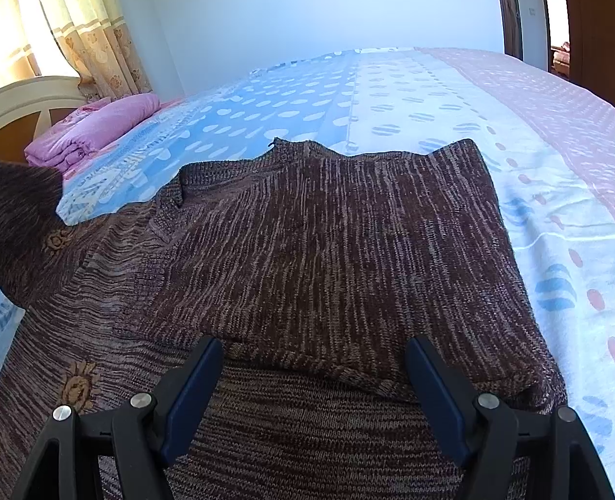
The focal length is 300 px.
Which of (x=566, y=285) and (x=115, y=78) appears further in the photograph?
(x=115, y=78)

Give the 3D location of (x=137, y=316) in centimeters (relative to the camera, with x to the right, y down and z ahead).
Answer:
(-10.6, 4.0, 16.1)

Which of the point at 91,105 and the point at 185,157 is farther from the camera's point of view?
the point at 91,105

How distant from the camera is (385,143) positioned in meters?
0.266

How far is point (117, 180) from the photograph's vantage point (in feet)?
1.390

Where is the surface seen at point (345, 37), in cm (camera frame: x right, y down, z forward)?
(25.2, -144.7, 164.2)

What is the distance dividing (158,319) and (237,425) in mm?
82

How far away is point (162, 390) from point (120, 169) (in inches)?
21.01

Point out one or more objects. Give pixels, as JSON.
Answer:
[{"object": "bed", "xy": [576, 158]}]

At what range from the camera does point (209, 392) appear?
0.090 m

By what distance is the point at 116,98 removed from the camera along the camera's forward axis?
1226mm

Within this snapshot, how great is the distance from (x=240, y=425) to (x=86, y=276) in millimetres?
212

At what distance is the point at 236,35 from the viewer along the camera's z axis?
1709mm

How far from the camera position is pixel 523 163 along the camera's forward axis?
0.204 meters

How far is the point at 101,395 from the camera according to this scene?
12.2 centimetres

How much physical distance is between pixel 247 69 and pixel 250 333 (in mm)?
2265

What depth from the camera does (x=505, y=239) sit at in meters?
0.136

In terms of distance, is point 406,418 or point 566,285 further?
point 566,285
